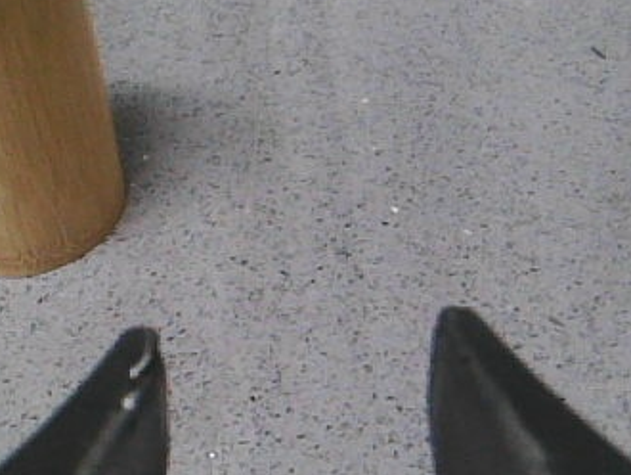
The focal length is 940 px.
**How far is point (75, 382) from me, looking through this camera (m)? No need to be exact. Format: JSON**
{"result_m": 0.34}

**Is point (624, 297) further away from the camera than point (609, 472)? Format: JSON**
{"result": true}

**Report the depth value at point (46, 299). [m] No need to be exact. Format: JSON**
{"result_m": 0.37}

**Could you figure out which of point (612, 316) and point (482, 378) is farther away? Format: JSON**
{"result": "point (612, 316)"}

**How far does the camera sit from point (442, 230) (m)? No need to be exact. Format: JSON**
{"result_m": 0.39}

